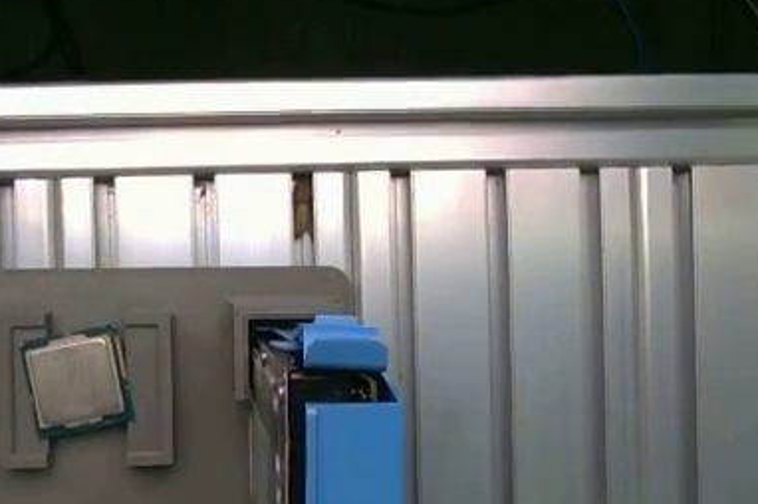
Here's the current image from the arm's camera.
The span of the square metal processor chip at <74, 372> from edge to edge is 3.6 cm.
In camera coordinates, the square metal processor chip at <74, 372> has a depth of 29.3 cm.
